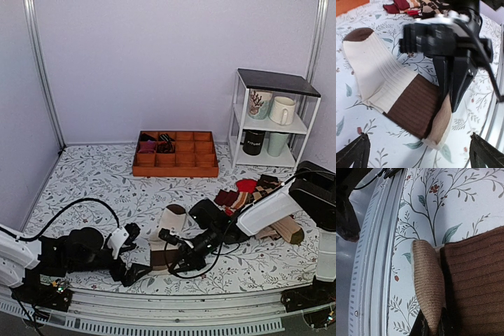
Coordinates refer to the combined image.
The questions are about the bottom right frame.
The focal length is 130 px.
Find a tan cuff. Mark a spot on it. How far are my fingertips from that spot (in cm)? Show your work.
Where the fingertips would meet: at (433, 312), depth ≈ 9.3 cm
Tan cuff: at (425, 277), depth ≈ 8.9 cm
Ahead = object depth − fingertip depth = 8.9 − 9.3 = -0.4 cm
Right of the fingertips ≈ -0.6 cm
Down from the fingertips ≈ -3.0 cm
Distance = √(ahead² + right² + down²) = √((-0.4)² + (-0.6)² + (-3.0)²) = 3.1 cm
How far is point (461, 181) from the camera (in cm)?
13.5
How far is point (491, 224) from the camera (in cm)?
9.9
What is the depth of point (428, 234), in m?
0.14
